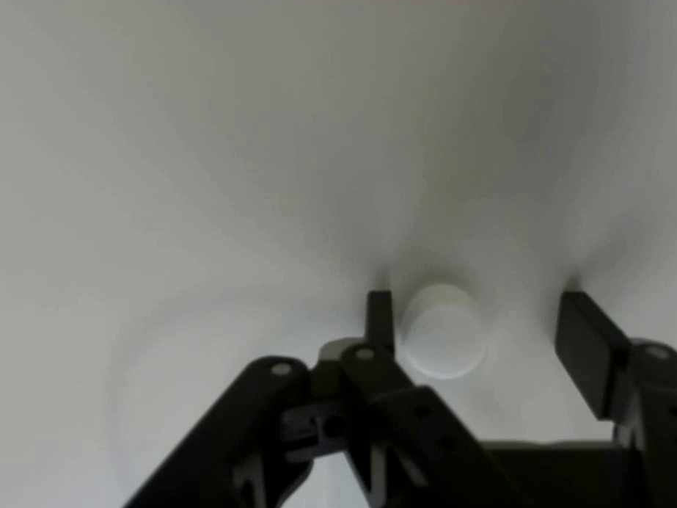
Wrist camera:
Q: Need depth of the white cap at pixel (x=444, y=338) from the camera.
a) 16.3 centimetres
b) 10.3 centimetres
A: a
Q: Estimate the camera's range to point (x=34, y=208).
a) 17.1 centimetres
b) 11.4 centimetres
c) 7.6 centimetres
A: a
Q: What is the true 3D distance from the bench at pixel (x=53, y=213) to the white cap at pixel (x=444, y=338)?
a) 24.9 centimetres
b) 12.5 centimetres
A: b
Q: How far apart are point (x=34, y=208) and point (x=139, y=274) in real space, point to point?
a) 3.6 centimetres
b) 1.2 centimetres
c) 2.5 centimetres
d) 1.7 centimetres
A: a
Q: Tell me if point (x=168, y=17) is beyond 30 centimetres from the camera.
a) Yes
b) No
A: b
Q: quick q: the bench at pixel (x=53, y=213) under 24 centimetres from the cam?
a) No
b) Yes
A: b
